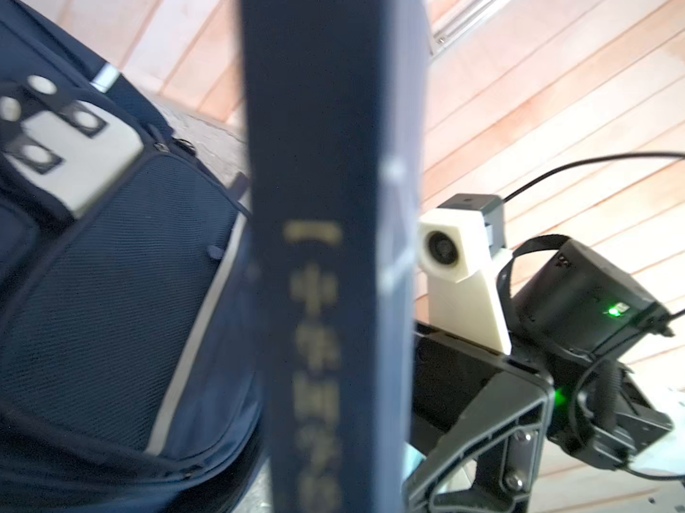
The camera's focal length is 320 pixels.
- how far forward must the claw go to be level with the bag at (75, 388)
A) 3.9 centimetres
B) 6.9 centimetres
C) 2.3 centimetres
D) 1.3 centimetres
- B
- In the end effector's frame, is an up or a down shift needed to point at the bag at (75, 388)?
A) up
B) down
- B
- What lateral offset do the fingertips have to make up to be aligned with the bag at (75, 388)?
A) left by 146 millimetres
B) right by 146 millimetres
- A
